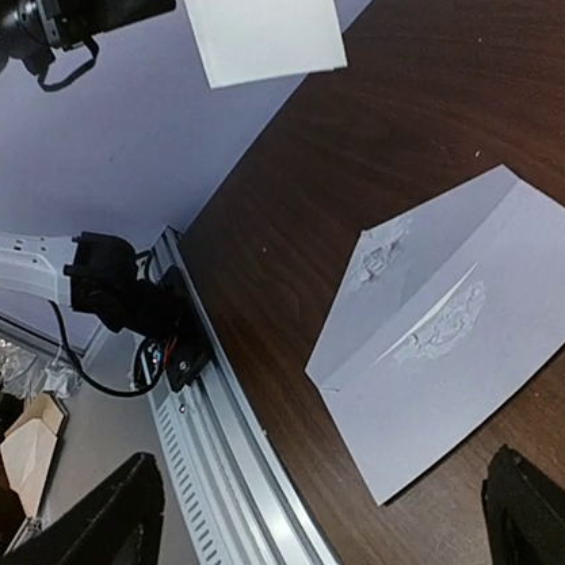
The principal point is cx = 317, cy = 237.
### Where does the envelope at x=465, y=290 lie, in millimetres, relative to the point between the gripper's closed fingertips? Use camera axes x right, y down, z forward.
[98, -18, 206]

